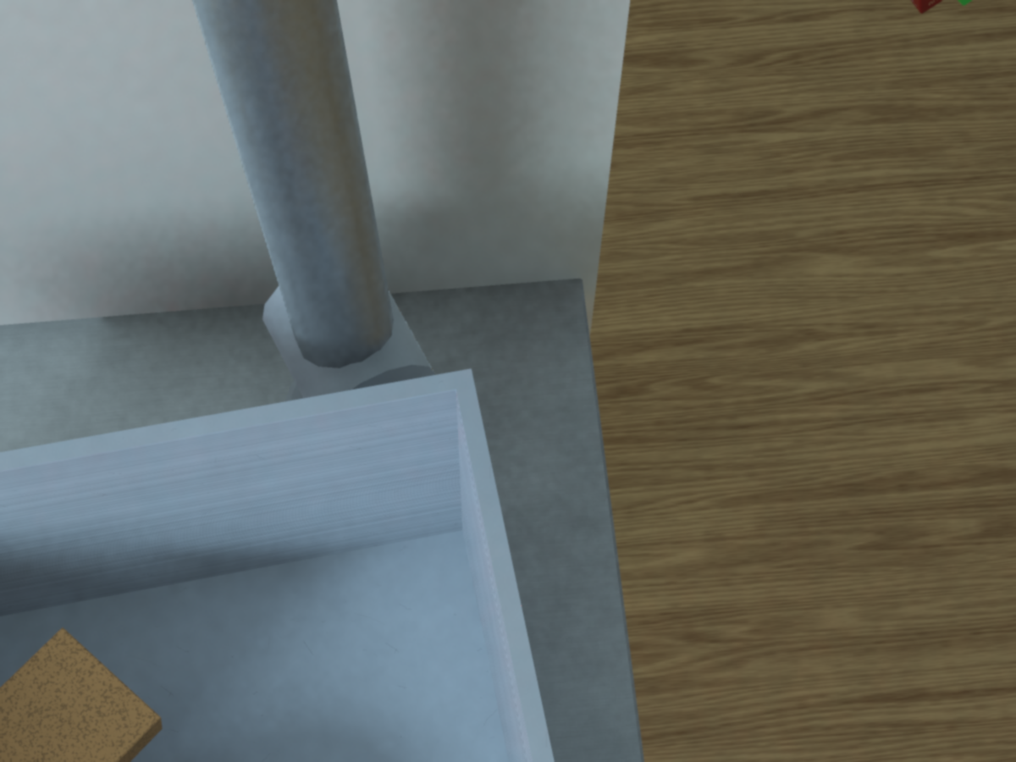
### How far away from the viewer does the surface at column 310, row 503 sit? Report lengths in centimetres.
98.8

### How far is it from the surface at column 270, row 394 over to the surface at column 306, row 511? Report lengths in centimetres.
14.6

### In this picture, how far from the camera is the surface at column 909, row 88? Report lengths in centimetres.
233.2

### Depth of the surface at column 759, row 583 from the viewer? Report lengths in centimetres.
203.8

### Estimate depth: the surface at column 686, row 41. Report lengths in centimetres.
236.1

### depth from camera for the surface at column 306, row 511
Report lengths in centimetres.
99.9

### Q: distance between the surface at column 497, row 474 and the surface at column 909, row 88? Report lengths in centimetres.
142.6

